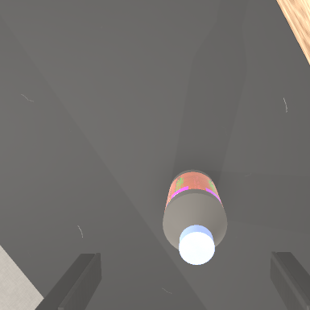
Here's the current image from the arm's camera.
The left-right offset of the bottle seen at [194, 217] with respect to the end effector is 8mm to the right.
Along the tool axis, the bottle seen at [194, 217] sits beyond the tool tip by 110mm.
